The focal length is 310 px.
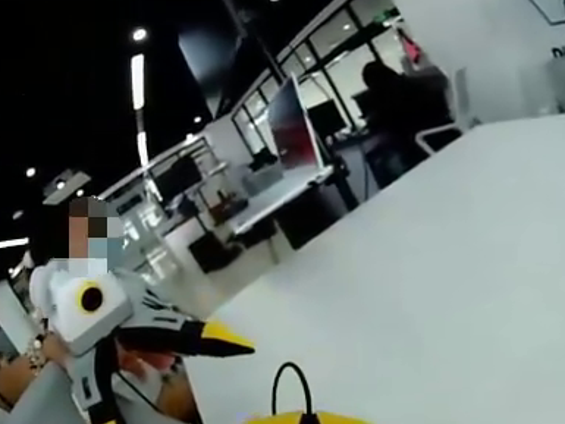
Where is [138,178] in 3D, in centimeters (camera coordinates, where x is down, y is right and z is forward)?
(-63.7, -243.9, 487.0)

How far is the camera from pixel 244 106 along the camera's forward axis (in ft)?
16.91

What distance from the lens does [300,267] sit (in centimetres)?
56.5

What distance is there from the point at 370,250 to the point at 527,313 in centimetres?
29.6

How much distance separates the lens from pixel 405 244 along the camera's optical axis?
1.446 feet

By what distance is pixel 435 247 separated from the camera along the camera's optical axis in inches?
15.27

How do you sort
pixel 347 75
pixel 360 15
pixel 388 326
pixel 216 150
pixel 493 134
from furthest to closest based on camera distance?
1. pixel 216 150
2. pixel 347 75
3. pixel 360 15
4. pixel 493 134
5. pixel 388 326

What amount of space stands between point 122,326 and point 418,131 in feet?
6.89

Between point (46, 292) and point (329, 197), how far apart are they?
2.10 m

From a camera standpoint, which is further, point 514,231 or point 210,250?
point 210,250

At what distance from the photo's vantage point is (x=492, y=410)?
0.14 metres

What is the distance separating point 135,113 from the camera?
3.73 metres

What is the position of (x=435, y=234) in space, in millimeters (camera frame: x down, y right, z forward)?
(28, 227, 422)

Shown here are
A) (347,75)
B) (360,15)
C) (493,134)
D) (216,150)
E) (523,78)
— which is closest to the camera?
(493,134)

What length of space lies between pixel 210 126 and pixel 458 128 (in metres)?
4.43

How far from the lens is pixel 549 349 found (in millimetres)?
154

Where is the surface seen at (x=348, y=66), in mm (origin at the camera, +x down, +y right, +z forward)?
(-1802, 755, 3442)

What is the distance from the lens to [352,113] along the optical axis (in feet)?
12.19

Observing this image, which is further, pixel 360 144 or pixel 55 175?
pixel 55 175

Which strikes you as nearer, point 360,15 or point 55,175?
point 360,15

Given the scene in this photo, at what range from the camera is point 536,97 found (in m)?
1.55

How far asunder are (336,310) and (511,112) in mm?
2288

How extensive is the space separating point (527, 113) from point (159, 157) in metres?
5.04
